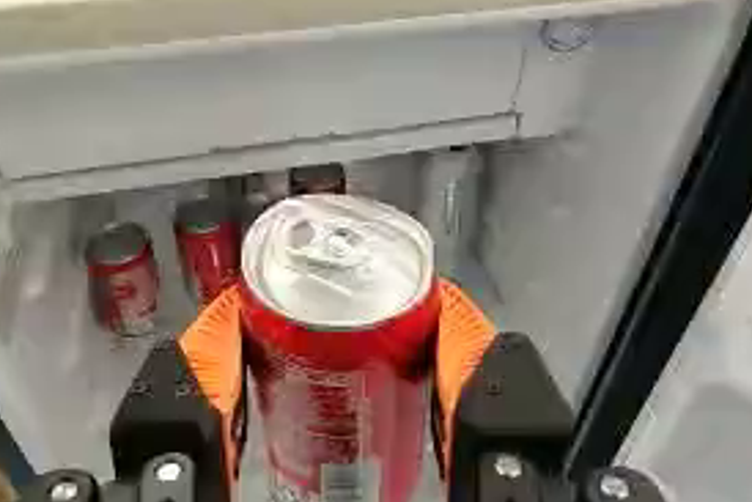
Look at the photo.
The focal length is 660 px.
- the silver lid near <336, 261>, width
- about 5.1 centimeters
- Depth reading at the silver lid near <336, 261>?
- about 17.6 centimeters
